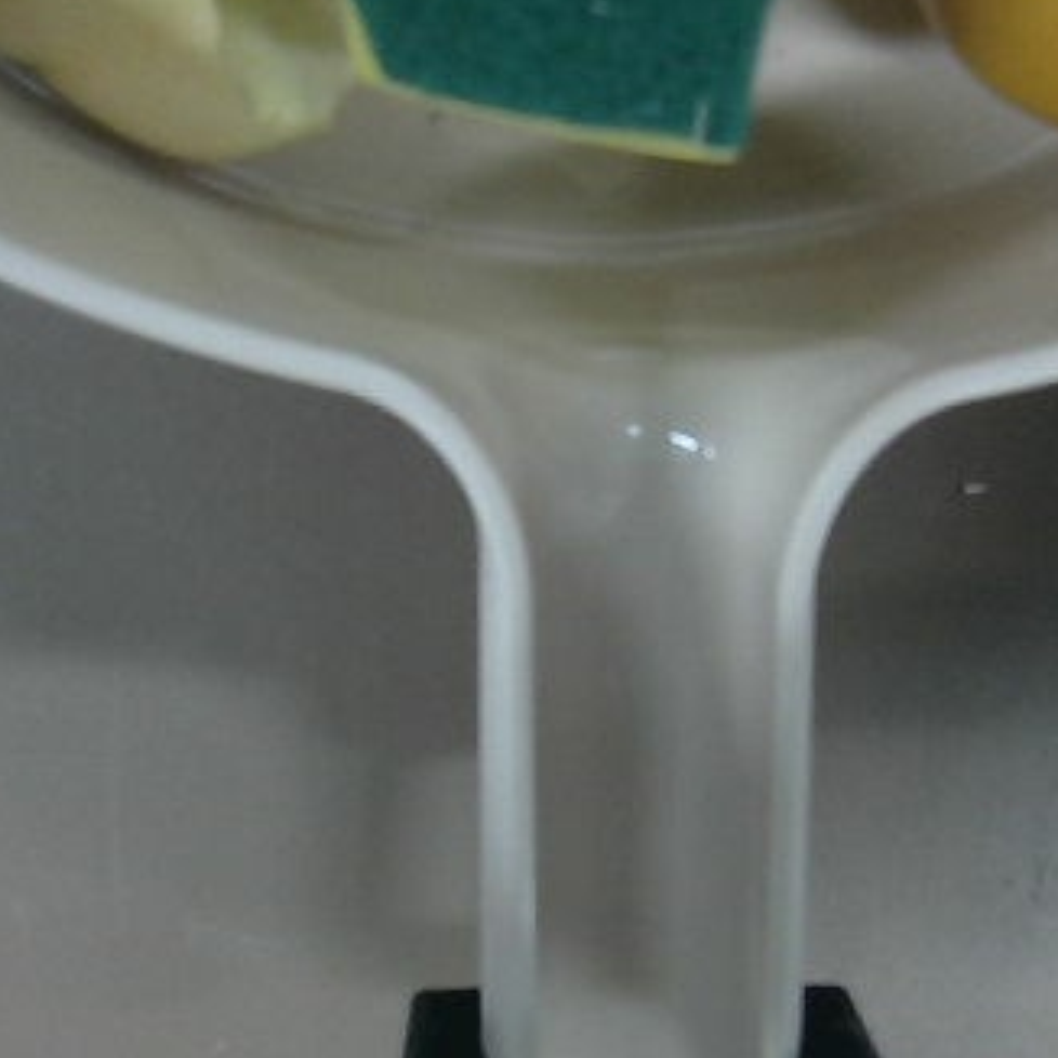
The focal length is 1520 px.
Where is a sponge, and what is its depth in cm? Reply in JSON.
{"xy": [615, 30], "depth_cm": 12.7}
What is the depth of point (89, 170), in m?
0.164
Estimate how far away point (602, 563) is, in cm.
14.9
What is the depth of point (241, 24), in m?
0.156
